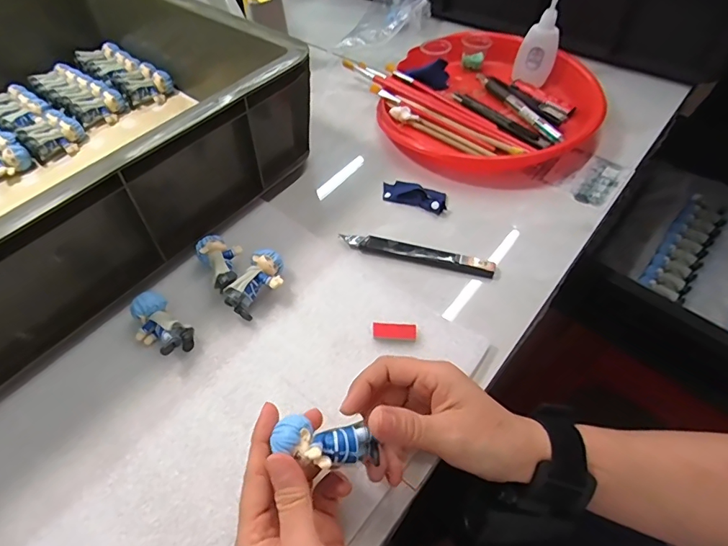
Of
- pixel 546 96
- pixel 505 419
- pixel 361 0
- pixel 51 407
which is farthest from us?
pixel 361 0

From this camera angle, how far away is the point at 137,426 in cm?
31.4

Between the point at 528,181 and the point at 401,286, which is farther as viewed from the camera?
the point at 528,181

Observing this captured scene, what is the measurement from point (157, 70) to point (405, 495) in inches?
22.15

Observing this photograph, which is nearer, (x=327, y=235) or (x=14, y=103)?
(x=327, y=235)

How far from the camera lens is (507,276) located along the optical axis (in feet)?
1.325

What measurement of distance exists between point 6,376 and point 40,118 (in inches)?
13.32

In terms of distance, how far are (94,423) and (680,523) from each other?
388 millimetres

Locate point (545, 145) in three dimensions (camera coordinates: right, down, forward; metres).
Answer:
(0.194, -0.137, 0.494)

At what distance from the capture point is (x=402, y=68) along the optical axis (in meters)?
0.571

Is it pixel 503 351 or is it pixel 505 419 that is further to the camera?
pixel 503 351

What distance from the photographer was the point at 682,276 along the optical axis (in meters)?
0.694

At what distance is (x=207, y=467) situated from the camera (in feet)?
0.986

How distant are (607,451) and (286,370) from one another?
220mm

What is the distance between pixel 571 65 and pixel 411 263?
346 millimetres

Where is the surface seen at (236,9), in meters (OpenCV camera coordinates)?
(-0.170, -0.351, 0.584)

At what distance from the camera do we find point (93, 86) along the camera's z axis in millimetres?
539

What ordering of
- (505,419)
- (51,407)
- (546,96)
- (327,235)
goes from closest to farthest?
(505,419)
(51,407)
(327,235)
(546,96)

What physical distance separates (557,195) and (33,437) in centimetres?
49.8

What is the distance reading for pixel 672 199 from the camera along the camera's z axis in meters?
0.780

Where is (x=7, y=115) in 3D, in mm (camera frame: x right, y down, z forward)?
(-425, -187, 505)

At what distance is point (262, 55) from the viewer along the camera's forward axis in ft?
1.421

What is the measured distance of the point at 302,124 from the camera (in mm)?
464
